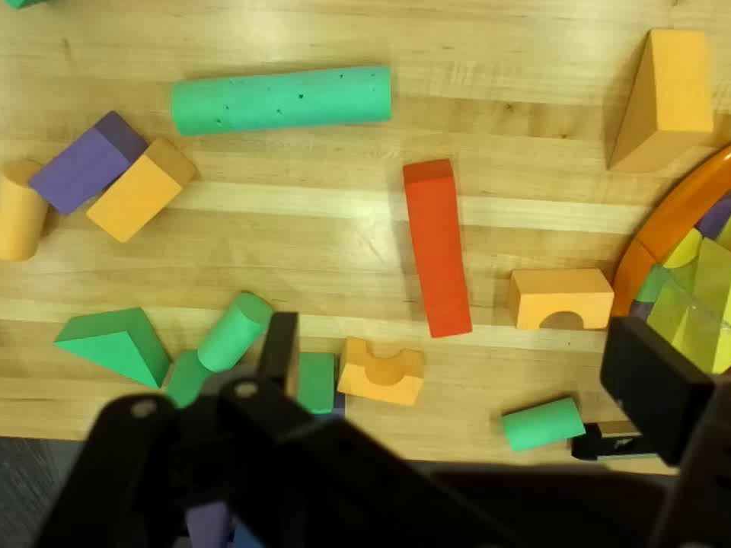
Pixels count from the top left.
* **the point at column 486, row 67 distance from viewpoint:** 0.399 m
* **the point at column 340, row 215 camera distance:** 0.463 m
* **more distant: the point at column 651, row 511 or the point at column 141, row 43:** the point at column 141, row 43
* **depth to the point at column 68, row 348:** 0.495 m
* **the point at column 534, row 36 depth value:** 0.387 m
